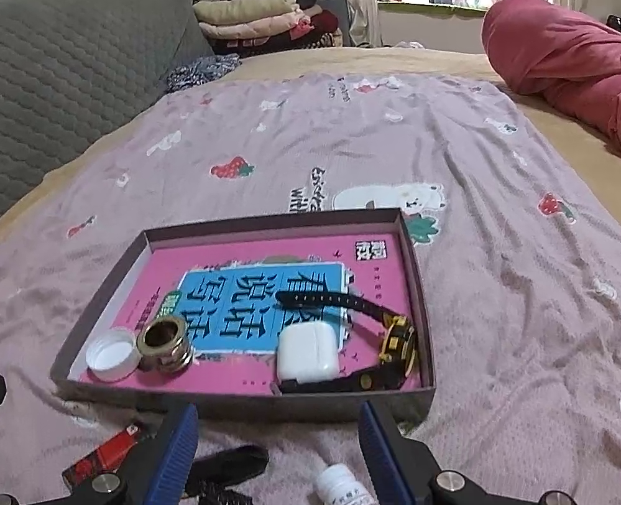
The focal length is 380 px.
Point (473,140) or point (416,29), farther from camera?
=> point (416,29)
the depth at point (584,318) in centimetres? Round it.
=> about 28 cm
Pick the nearer of point (479,273) and point (206,254).
=> point (479,273)
Say the depth of point (388,321). (Unit: centimetres) Round it.
=> about 27 cm
